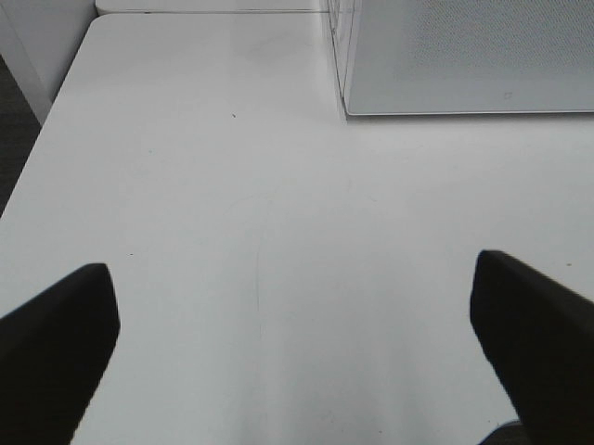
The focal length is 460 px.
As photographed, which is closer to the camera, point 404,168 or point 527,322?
point 527,322

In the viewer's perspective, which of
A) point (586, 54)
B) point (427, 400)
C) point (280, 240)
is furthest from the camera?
point (586, 54)

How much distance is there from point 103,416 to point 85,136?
308 mm

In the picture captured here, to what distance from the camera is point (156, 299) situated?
393mm

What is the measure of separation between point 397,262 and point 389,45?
0.706 feet

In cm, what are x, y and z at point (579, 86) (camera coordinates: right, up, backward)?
(30.8, 12.5, -50.1)

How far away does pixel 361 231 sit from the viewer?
441 millimetres

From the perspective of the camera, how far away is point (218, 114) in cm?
54.6

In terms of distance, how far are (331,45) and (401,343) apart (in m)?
0.427

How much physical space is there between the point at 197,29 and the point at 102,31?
13.1cm

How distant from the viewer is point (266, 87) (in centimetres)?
57.9

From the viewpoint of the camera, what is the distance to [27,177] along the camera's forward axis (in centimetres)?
47.8

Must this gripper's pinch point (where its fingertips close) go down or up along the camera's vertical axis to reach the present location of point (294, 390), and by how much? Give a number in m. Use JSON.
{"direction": "down", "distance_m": 0.111}

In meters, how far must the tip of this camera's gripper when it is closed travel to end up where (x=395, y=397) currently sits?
0.264

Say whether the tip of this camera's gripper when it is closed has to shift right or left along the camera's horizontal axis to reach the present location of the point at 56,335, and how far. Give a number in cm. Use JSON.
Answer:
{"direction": "left", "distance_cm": 4.9}

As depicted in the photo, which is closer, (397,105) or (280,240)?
(280,240)

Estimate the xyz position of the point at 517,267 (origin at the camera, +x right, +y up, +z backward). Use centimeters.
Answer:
(5.2, -1.5, -10.7)

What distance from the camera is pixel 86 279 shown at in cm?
10.6

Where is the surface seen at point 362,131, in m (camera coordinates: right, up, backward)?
(0.078, 0.082, -0.531)

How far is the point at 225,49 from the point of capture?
0.630 meters

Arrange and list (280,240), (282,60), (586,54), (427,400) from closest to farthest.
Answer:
(427,400) < (280,240) < (586,54) < (282,60)

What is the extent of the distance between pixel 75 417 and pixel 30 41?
0.533 metres

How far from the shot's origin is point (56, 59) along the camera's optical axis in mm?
574

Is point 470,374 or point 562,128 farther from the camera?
point 562,128

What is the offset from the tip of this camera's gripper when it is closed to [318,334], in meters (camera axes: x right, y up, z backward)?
(0.019, -0.077, -0.255)

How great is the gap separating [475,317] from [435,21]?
0.386 meters

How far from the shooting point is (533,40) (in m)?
0.456
